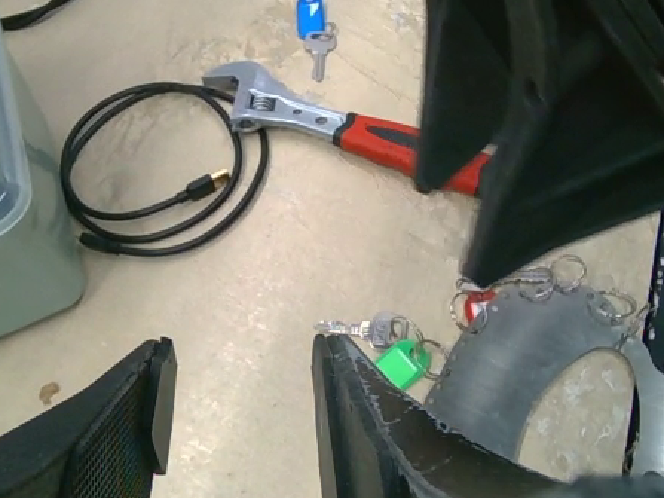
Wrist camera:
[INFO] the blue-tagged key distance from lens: 20.9 inches.
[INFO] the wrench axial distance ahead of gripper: 10.0 inches.
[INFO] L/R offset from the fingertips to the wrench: Right: 2.9 inches.
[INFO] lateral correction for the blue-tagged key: Right.
